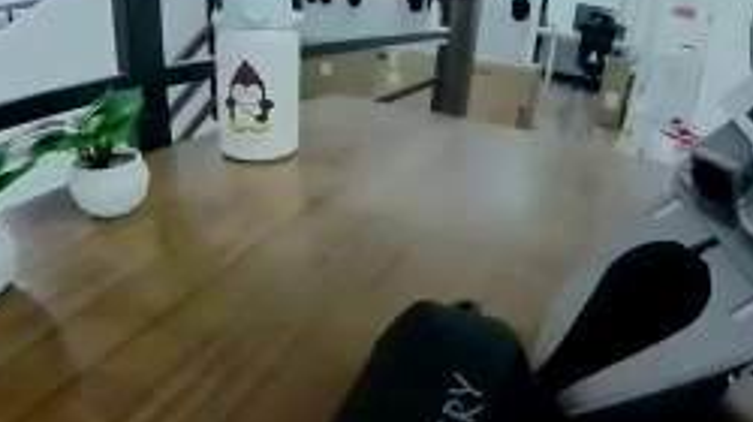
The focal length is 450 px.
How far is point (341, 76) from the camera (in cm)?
368.0
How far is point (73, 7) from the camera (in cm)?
154.9
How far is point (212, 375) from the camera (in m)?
0.20
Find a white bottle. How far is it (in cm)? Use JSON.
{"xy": [260, 49], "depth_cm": 39.6}
